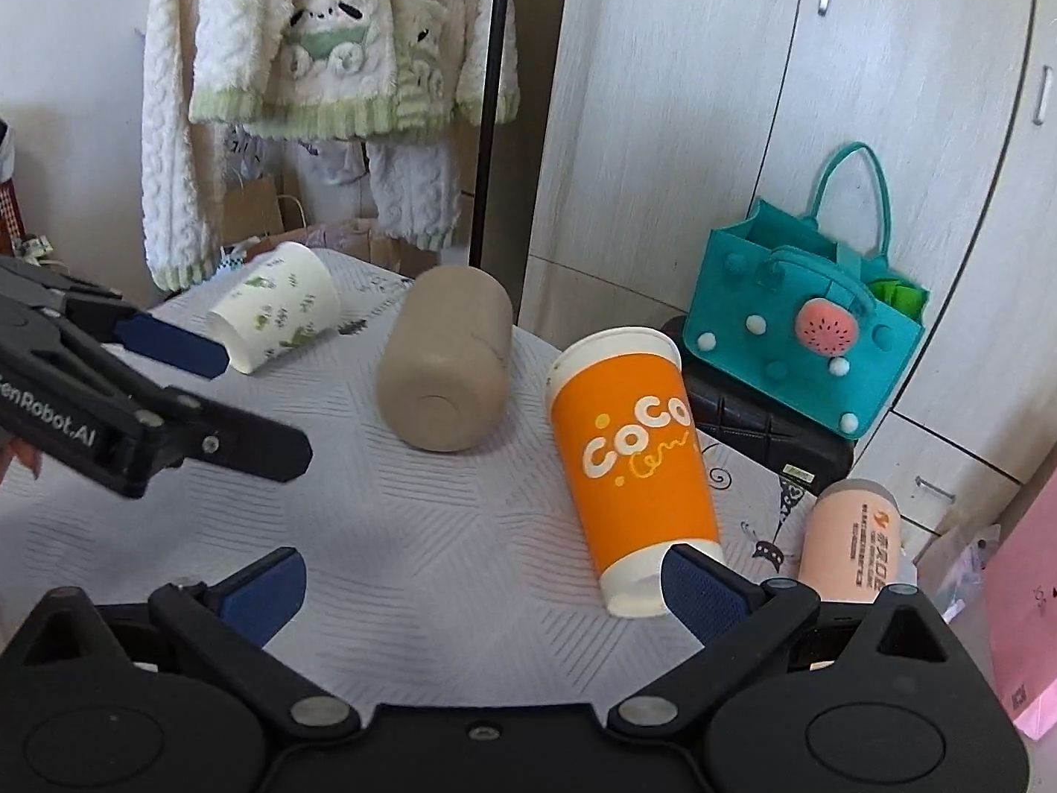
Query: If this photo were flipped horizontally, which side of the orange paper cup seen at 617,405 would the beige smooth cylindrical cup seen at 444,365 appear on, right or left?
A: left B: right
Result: B
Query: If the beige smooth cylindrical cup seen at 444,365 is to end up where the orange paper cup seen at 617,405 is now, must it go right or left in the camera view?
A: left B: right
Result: B
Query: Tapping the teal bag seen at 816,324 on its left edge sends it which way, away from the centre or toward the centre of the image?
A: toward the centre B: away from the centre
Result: B
